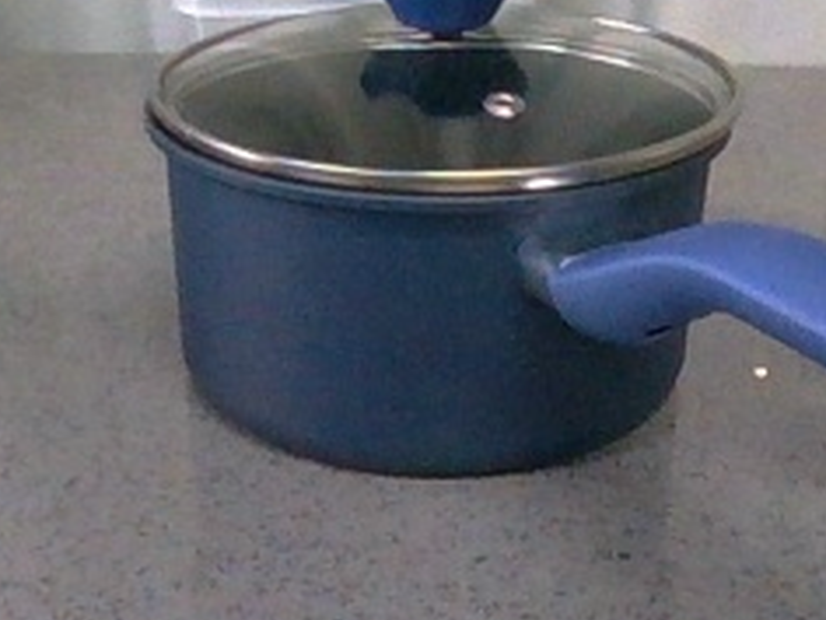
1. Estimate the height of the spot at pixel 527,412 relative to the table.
2.2 cm.
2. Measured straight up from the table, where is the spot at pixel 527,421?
1.9 cm.
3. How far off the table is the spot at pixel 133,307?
0.0 cm.
